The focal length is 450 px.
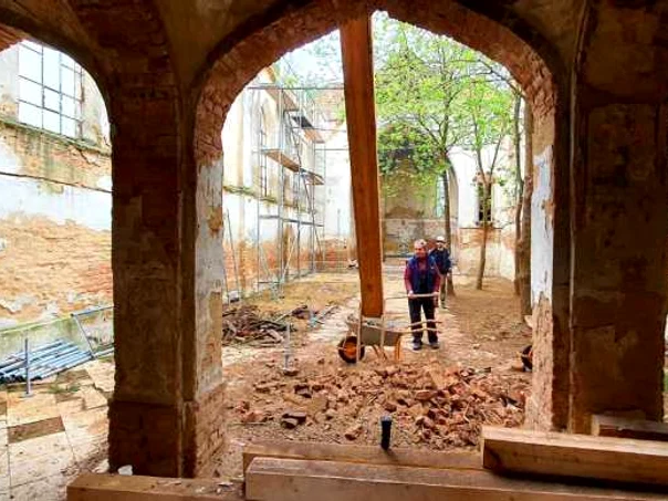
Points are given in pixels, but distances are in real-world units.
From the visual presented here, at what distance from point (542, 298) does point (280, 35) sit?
274 centimetres

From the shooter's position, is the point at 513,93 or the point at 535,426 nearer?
the point at 535,426

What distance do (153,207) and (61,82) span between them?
5.40 m

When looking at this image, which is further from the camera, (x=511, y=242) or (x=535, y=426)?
(x=511, y=242)

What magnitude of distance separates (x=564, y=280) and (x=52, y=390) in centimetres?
572

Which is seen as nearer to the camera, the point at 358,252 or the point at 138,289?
the point at 138,289

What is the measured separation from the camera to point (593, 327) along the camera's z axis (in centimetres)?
290

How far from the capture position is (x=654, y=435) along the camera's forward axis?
92.0 inches

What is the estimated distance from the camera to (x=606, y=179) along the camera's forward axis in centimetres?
285

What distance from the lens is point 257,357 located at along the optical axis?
271 inches

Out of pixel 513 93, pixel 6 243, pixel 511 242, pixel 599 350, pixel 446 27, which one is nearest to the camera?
pixel 599 350

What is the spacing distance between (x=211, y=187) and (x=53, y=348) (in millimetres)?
4524

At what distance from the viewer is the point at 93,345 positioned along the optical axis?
7.28 metres

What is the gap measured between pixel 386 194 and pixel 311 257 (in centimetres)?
922

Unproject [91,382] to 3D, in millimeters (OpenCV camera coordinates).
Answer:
(-3129, 1698, 5841)

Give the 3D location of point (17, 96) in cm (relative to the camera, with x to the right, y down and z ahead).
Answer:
(-431, -209, 618)

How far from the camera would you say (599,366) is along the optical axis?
2.89 m

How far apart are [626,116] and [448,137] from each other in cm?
1151

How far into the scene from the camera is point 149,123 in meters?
3.24

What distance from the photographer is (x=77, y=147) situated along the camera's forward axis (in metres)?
7.09

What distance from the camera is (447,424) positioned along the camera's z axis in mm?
4289

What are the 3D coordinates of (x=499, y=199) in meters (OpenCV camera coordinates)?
(7.33, -2.25, 19.77)

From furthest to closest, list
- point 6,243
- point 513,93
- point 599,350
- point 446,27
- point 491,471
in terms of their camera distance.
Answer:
point 513,93 → point 6,243 → point 446,27 → point 599,350 → point 491,471
